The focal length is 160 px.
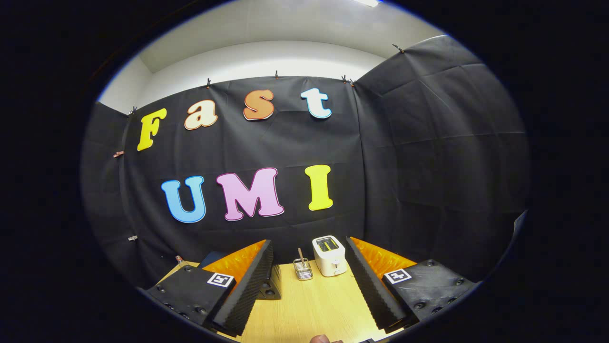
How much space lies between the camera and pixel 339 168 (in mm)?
951

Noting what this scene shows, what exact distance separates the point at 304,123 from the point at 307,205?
1.857ft

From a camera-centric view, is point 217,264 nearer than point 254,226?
Yes

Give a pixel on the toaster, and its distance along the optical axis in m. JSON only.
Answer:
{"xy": [329, 256], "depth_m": 0.560}

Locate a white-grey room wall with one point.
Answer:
[266, 52]

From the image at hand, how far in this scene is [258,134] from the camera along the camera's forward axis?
2.724 feet

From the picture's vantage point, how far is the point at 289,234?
2.794 ft

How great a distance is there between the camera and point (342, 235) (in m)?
0.947

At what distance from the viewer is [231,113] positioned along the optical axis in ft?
2.553

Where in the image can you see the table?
[309, 305]

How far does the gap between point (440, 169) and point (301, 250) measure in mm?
920

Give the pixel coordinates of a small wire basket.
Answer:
(302, 269)

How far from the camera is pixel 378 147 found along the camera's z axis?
0.910 m

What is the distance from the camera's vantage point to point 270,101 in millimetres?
854

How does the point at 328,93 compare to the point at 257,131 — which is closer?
the point at 257,131

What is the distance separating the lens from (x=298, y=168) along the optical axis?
0.883 metres

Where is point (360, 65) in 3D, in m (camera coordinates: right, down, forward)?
(0.524, -1.309, 1.114)

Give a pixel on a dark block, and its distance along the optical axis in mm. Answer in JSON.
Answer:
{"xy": [270, 288], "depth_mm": 381}

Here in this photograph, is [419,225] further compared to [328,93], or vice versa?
[328,93]

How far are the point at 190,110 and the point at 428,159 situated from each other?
1406 mm

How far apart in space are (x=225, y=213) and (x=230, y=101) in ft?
2.542

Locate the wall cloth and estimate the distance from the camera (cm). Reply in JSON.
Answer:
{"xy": [428, 166], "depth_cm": 59.1}

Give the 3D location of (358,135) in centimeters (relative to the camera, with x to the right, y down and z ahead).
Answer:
(34.5, -34.1, 101.1)
